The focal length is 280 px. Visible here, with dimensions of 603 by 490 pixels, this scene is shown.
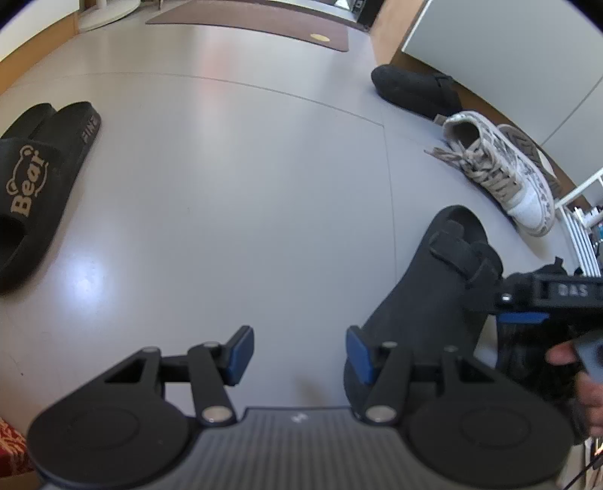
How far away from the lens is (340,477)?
0.132ft

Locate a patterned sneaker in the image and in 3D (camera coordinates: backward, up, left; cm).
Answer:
(505, 170), at (-36.7, 16.6, -35.4)

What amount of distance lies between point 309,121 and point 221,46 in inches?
12.72

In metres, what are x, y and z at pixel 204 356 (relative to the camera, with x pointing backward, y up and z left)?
(-0.094, -0.032, 0.034)

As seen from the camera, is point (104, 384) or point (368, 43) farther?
point (368, 43)

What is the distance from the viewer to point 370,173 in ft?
1.16

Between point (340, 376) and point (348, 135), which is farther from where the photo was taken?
point (348, 135)

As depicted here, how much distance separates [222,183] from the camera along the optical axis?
28.4 centimetres

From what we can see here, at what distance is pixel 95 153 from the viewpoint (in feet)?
0.84

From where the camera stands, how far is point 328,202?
1.017ft

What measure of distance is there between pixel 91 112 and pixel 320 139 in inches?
12.20

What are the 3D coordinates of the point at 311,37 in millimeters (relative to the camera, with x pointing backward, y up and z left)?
(-584, 632, -31)

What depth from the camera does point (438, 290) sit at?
0.24 m

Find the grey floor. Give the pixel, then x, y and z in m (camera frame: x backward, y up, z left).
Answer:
(234, 181), at (-0.289, 0.092, 0.071)

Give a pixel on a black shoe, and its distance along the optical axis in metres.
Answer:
(415, 91), 0.440 metres

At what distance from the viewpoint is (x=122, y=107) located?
0.985 ft

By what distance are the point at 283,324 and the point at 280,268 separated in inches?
2.08

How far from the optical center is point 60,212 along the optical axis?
0.21m

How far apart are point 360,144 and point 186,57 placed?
0.38m

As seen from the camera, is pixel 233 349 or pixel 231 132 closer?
pixel 233 349
